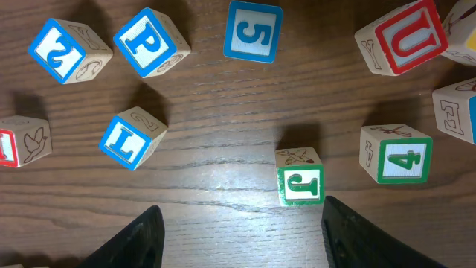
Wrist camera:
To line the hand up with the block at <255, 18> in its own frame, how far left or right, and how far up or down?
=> Right by 11 mm, up by 73 mm
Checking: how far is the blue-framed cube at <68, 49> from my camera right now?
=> 148 mm
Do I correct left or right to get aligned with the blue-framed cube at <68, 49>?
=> Left
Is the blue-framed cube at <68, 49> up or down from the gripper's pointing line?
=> Up
